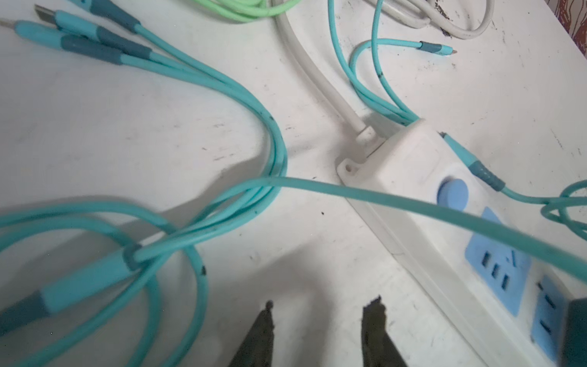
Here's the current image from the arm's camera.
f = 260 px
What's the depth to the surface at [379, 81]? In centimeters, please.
16.6 centimeters
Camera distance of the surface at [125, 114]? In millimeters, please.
110 millimeters
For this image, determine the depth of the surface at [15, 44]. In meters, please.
0.105 meters
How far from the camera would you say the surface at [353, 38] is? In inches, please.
6.7 inches
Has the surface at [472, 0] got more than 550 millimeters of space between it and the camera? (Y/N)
N
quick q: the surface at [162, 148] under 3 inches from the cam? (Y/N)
N
